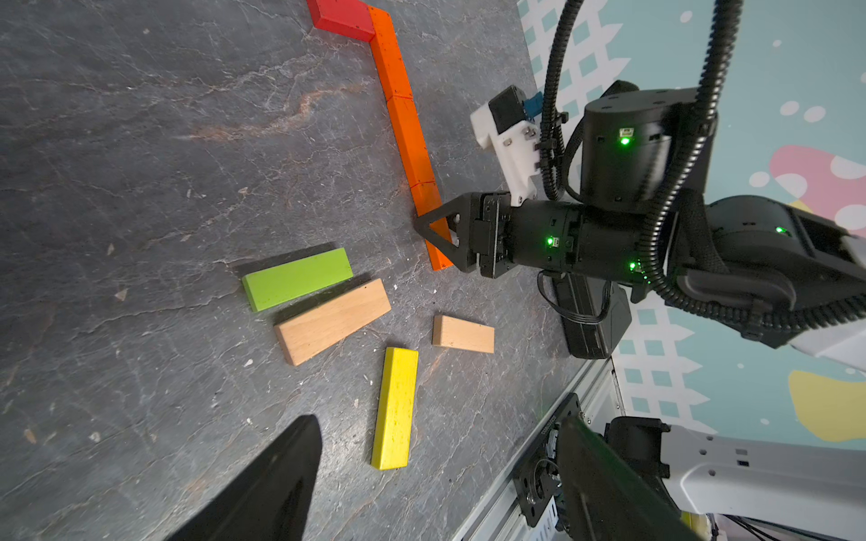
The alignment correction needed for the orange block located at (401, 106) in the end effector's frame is 37 millimetres to the left and 82 millimetres up.
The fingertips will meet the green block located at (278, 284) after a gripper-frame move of 110 millimetres to the left, 20 millimetres down and 120 millimetres forward.
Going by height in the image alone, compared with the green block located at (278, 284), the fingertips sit lower.
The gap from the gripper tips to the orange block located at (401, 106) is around 310 millimetres.
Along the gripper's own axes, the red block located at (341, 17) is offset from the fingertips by 89 millimetres to the left, 152 millimetres up and 289 millimetres forward.
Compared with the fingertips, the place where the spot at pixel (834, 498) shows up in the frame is lower.
